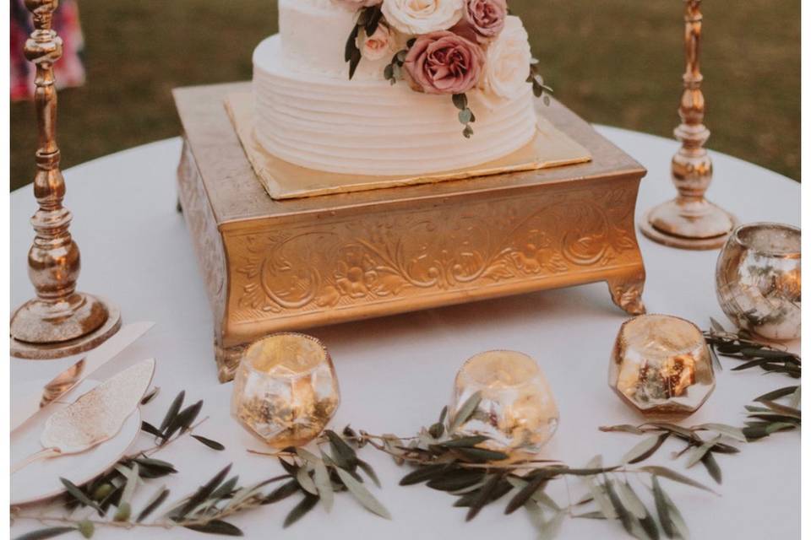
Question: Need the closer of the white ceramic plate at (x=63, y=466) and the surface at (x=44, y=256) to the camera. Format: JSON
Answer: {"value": "white ceramic plate at (x=63, y=466)"}

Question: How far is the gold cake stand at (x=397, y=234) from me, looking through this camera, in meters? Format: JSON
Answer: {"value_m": 1.239}

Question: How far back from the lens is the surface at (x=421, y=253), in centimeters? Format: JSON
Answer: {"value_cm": 125.2}

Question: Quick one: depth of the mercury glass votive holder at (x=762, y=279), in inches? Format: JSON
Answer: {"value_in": 47.1}

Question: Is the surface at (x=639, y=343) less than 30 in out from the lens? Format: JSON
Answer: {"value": false}

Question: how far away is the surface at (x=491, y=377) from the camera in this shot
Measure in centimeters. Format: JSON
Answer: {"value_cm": 107.4}

